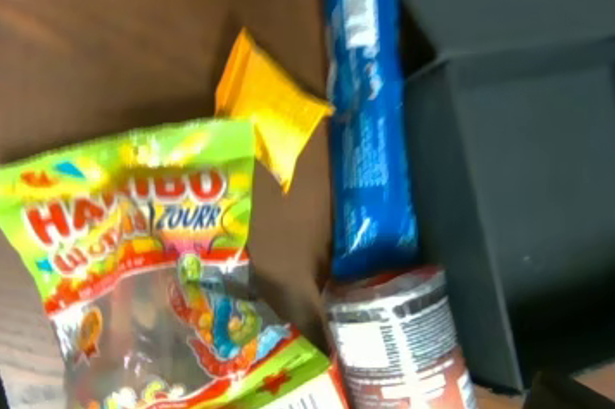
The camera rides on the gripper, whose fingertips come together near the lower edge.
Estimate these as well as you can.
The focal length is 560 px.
<question>Give me the fingertip distance to the blue packet @ 372,218. [centimeters]</question>
<answer>23.3 centimeters</answer>
<question>Is the box @ 584,201 within a radius of 50 centimeters around the gripper fingertips? (Y/N)</question>
<answer>Y</answer>
<question>In this wrist-cam shot, is the gummy bag @ 123,209 on the left or the right side of the fingers?</question>
<answer>left</answer>
<question>How far is the gummy bag @ 123,209 from where the picture was taken, in centimeters?</question>
<answer>28.4 centimeters</answer>
